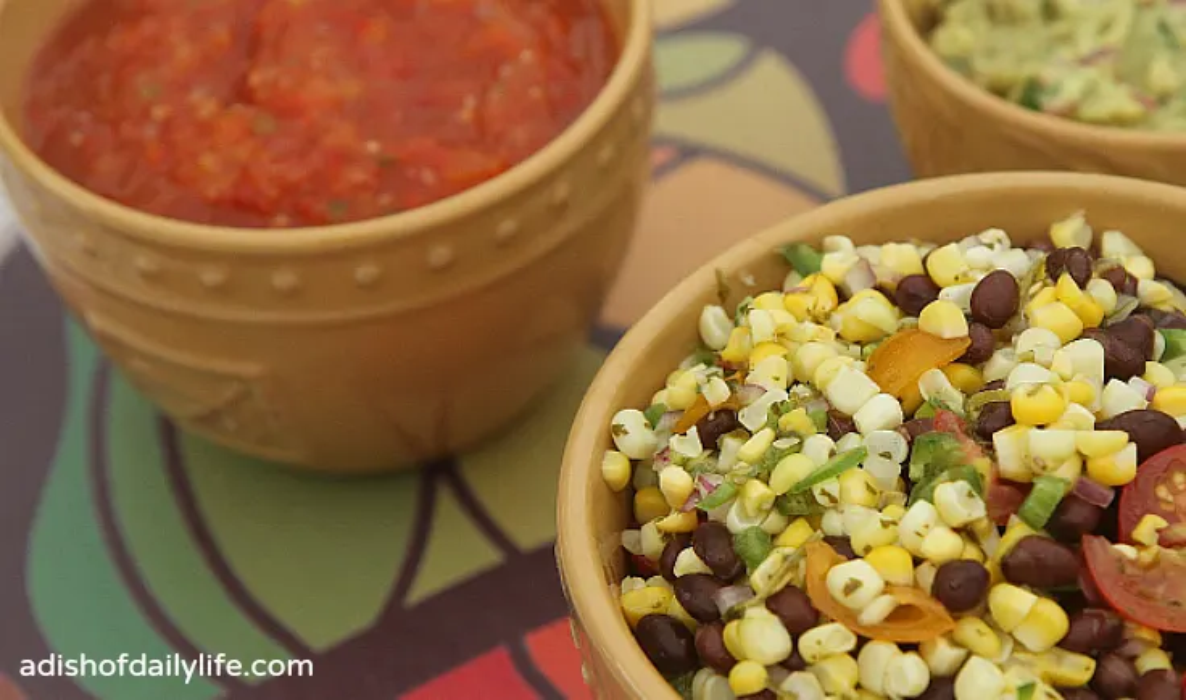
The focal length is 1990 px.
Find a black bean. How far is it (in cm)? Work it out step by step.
Position in the image: (1041, 563)
Opposite edges: (1001, 560), (1078, 566)
Apparent size = sqrt((1078 - 1001)^2 + (566 - 560)^2) = 77 px
Actual size: about 1.3 cm
Depth = focal length * actual size / apparent size = 1990 * 1.3 / 77 = 33.6 cm
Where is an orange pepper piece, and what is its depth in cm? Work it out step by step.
Position in the image: (896, 625)
Opposite edges: (808, 575), (949, 631)
Apparent size = sqrt((949 - 808)^2 + (631 - 575)^2) = 152 px
Actual size: about 2.6 cm
Depth = focal length * actual size / apparent size = 1990 * 2.6 / 152 = 34.0 cm
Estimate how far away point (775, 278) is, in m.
0.41
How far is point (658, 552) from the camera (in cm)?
37.0
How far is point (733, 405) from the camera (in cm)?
37.6
